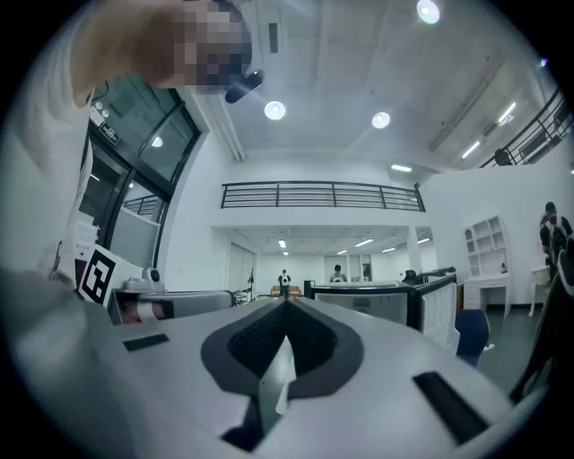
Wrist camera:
(1) Which is more close to camera, the spot at x=190, y=160 or the spot at x=261, y=187?
Solution: spot at x=190, y=160
(2) Which is more close to camera, the spot at x=347, y=176 or the spot at x=307, y=220?
Solution: spot at x=307, y=220
(3) Please report the distance between the lens and the spot at x=330, y=203. Answer in meters. Digits only.
Solution: 3.54
(4) What's the camera depth reading for the spot at x=323, y=146 in meters? Digits only.
Solution: 3.90
(5) How far does the camera sit from the spot at x=226, y=159 in meters? Digits only.
Solution: 3.72
